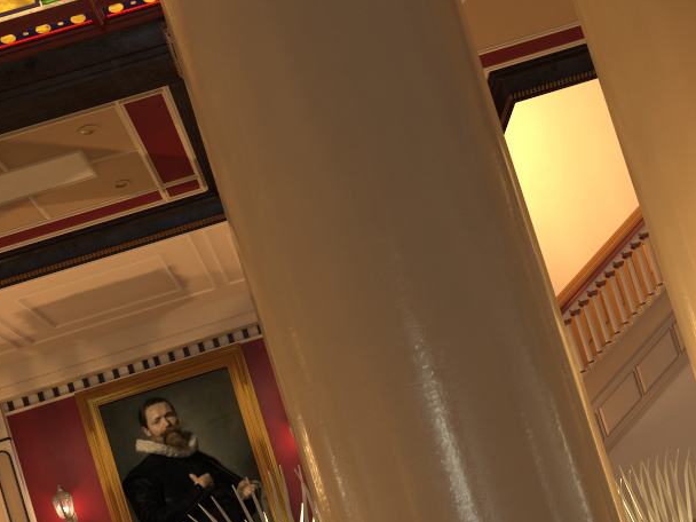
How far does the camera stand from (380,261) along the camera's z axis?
108 cm

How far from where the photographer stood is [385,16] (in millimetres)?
1166

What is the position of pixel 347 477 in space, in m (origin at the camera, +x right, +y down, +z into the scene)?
(0.00, 0.23, 1.07)

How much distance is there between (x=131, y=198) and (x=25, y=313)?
10.9 feet

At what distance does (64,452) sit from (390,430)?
14.5 meters

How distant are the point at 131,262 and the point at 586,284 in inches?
213

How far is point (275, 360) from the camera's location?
1.18 m

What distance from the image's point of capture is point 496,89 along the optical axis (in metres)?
10.6

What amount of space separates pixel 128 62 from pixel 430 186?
6875 mm

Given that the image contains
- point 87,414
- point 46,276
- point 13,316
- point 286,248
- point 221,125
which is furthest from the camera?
point 87,414

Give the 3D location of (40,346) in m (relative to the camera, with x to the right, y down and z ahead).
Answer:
(-4.31, 1.21, 14.32)

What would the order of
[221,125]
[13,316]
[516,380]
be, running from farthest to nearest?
[13,316] → [221,125] → [516,380]

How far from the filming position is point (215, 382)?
14.9 meters

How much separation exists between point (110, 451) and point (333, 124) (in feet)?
46.6

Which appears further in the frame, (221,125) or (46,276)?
(46,276)

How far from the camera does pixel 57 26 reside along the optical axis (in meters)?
7.48

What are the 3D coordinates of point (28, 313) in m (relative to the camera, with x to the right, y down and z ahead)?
(-4.02, 0.67, 12.93)

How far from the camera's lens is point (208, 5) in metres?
1.22

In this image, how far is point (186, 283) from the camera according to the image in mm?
13748

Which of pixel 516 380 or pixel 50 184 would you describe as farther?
pixel 50 184

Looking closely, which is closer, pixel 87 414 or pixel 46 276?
pixel 46 276

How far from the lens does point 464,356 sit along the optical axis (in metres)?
1.05

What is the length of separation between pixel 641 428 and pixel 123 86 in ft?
22.2
